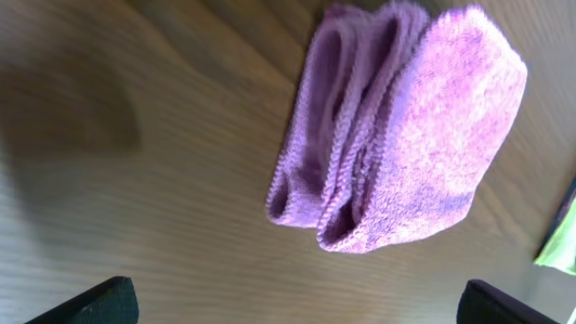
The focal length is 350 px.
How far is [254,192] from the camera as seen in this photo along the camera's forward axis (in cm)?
16.5

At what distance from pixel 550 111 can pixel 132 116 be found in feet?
1.236

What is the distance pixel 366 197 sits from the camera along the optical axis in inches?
5.36

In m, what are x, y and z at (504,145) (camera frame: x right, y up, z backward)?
(0.188, 0.014, -0.301)

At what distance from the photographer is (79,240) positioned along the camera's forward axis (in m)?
0.127

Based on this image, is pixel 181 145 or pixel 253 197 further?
pixel 253 197

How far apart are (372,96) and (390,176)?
3.8cm

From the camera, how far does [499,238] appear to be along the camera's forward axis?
376mm

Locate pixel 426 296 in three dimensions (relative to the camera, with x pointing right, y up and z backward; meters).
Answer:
(0.126, -0.122, -0.313)

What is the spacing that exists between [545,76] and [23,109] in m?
0.369

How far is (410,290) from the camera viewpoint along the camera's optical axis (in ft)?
0.961

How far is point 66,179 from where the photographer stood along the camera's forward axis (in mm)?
119

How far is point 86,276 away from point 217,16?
109 millimetres

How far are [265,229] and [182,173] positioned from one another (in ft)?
0.180

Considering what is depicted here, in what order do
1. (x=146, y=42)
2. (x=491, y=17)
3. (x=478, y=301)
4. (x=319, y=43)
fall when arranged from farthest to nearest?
(x=491, y=17)
(x=319, y=43)
(x=146, y=42)
(x=478, y=301)

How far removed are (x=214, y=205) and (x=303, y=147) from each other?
47 mm

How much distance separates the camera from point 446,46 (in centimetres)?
13.1

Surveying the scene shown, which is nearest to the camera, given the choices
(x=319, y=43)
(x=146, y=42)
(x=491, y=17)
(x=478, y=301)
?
(x=478, y=301)

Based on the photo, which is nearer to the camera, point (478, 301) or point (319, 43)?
point (478, 301)

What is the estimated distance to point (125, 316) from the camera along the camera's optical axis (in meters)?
0.091

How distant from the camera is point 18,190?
0.112m

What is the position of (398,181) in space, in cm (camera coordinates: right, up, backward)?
(4.9, -0.9, -15.5)

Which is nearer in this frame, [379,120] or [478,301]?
[478,301]
